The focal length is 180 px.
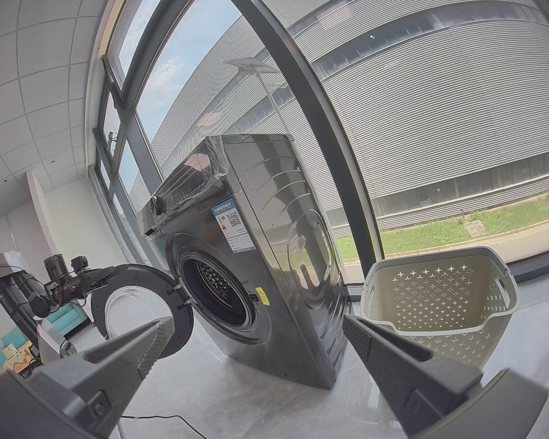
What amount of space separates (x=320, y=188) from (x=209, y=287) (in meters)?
0.634

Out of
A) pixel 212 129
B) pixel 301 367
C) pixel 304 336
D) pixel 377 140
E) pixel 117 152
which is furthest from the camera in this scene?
pixel 117 152

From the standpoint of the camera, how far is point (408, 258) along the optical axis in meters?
0.482

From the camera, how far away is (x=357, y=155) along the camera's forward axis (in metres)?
0.653

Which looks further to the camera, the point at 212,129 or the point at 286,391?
the point at 212,129

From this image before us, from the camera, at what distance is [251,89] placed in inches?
30.49

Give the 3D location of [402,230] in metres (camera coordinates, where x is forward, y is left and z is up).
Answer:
(0.674, -0.533, -0.042)

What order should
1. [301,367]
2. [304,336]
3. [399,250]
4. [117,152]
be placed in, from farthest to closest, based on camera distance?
[117,152] > [399,250] > [301,367] > [304,336]

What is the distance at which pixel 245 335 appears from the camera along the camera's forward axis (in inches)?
22.01

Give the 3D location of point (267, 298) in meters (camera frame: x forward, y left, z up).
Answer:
(0.398, 0.014, -0.182)

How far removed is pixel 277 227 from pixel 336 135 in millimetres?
383

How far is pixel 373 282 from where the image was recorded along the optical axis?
51.2 cm

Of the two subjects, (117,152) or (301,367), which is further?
(117,152)

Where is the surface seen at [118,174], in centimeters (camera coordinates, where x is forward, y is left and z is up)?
(225.3, 246.1, 75.1)

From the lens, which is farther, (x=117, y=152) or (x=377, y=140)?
(x=117, y=152)

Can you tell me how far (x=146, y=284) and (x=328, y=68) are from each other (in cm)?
108.8

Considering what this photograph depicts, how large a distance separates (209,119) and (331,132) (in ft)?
2.536

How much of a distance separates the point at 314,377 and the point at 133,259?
4.516 metres

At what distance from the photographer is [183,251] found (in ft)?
1.746

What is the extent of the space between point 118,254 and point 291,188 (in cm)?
456.7

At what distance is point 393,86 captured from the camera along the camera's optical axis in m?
0.489

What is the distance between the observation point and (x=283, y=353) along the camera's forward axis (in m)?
0.478

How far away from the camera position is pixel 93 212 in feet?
9.428
